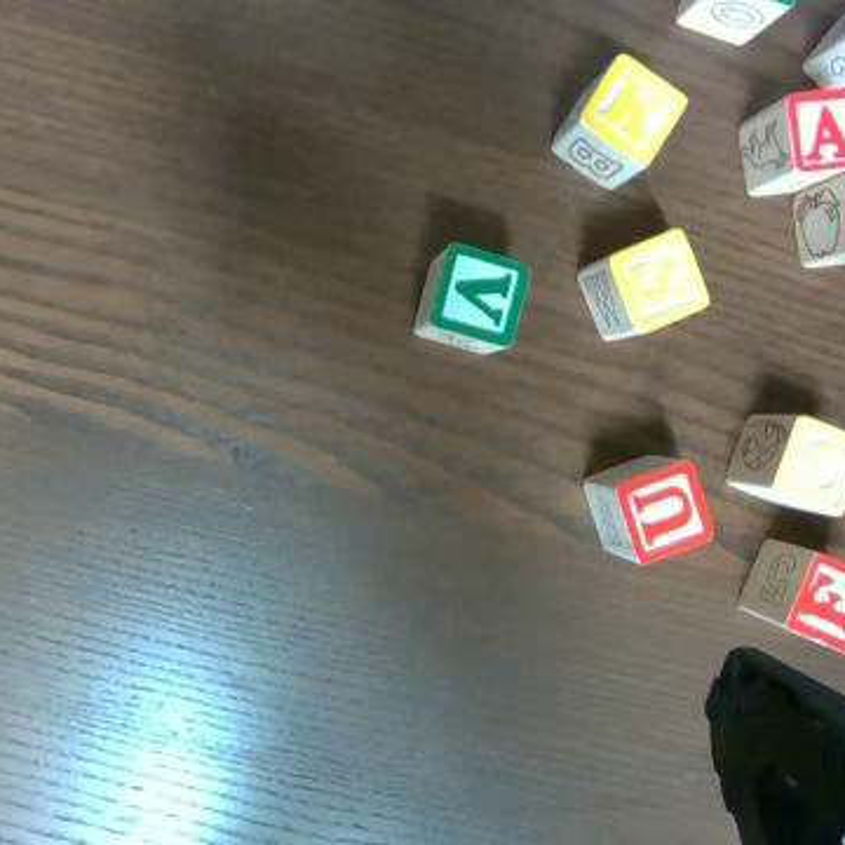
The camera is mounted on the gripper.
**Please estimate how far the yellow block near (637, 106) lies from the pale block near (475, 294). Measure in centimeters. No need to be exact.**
9 centimeters.

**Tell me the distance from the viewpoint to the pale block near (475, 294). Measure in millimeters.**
263 millimeters.

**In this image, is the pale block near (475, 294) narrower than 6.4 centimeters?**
Yes.

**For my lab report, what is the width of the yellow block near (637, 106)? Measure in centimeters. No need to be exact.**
3 centimeters.

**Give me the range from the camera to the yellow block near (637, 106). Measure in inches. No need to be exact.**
10 inches.

